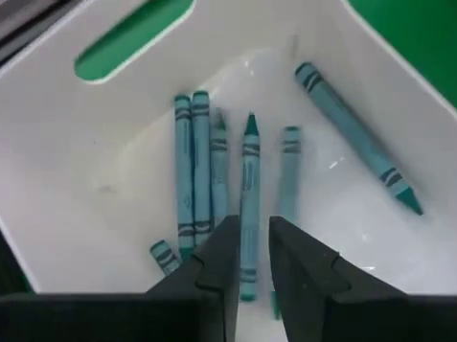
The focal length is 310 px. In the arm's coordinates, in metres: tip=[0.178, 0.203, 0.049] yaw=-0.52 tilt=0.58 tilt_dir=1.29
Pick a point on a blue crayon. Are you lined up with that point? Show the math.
Blue crayon: at (249, 182)
Going straight down, the gripper lands at: (261, 232)
Error right in the image ≈ -0.005 m
Error up in the image ≈ 0.025 m
Image right, in the arm's axes = (cos(yaw), sin(yaw)) = (cos(-0.52), sin(-0.52)) = (0.868, -0.497)
Image up, in the arm's axes = (-sin(yaw), cos(yaw)) = (0.497, 0.868)
Move = error right · image right + error up · image up = -0.005 · (0.868, -0.497) + 0.025 · (0.497, 0.868) = (0.008, 0.024) m
Goal = tip + move = (0.178, 0.203) + (0.008, 0.024) = (0.186, 0.227) m
Length of the move = √(0.008² + 0.024²) = 0.025 m
Lined up (within 0.02 m)? 0.025 ≥ 0.02, so no
